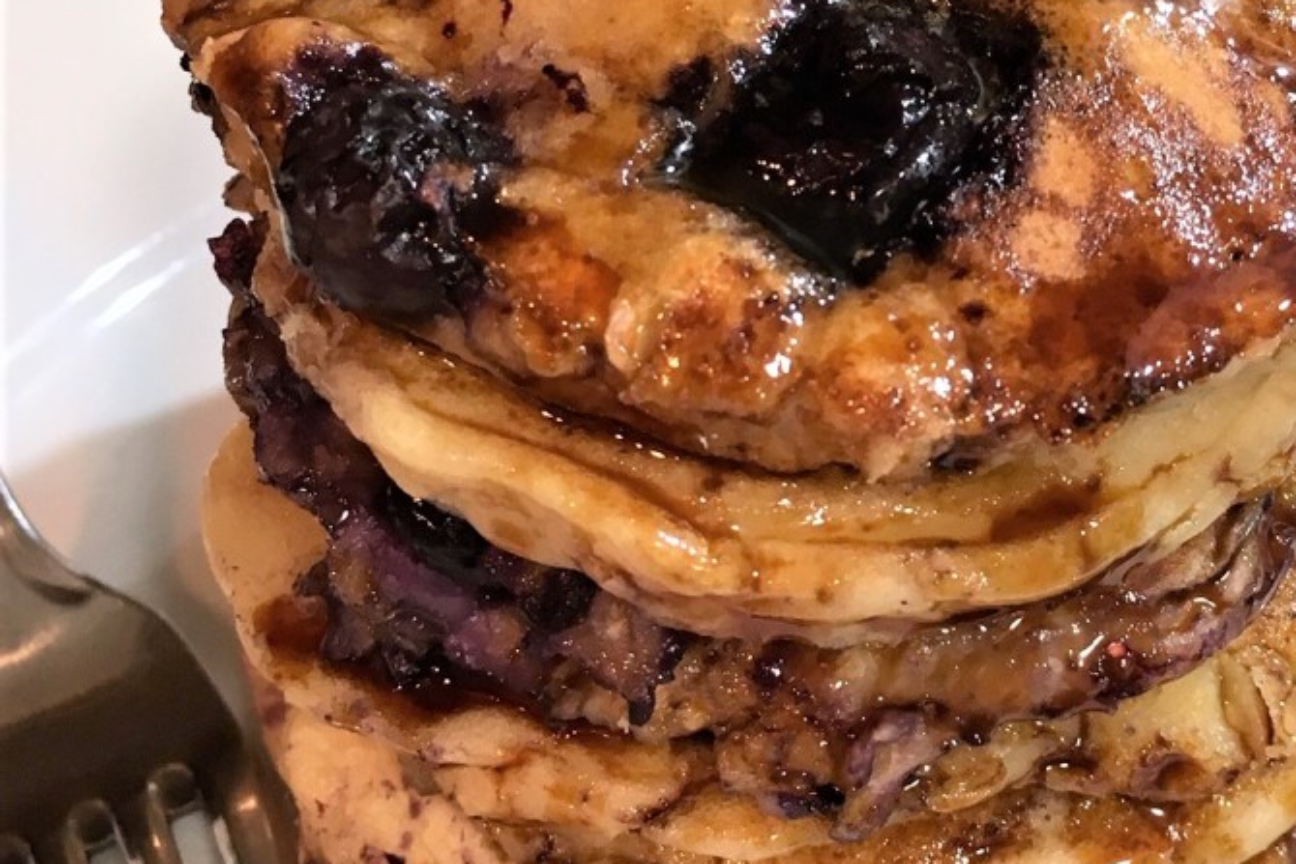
Work out how far the burst blueberry at pixel (859, 118) is from the camera's viewpoint. Answer in mm. Digits only. 168
